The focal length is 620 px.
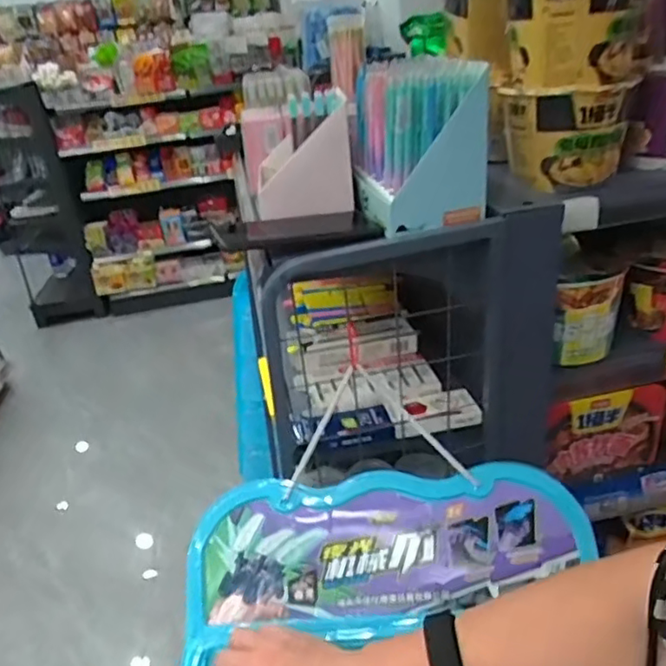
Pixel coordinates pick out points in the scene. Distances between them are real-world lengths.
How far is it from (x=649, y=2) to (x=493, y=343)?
395 millimetres

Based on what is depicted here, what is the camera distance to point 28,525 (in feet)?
7.361

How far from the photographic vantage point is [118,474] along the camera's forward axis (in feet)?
7.939

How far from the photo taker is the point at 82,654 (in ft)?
5.554

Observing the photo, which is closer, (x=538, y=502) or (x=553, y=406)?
(x=538, y=502)

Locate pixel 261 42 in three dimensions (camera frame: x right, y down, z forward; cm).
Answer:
(-31.0, -125.9, 266.6)

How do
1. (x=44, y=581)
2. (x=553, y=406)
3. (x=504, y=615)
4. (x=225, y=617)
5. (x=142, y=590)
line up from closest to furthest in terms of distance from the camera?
(x=504, y=615), (x=225, y=617), (x=553, y=406), (x=142, y=590), (x=44, y=581)

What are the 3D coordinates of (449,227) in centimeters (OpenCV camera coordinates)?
(11.3, -10.2, 59.9)

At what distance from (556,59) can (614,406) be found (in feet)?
1.463

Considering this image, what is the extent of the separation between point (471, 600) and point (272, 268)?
366 mm

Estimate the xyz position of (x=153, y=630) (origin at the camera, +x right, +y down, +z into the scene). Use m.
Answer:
(-0.511, 0.844, 1.751)

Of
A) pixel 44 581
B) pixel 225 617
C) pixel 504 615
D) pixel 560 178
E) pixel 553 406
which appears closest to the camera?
pixel 504 615

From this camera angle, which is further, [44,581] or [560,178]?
[44,581]

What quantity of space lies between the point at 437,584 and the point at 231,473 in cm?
186.4

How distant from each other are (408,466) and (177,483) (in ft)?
5.890

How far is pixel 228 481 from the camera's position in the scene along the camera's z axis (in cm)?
232.3

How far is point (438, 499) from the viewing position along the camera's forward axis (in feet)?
1.974

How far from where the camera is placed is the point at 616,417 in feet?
2.735

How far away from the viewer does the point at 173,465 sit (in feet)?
7.958

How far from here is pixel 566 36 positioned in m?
0.607

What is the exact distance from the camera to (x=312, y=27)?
1.804 m

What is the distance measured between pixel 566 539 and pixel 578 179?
37.6 centimetres

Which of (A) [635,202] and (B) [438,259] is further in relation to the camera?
(A) [635,202]
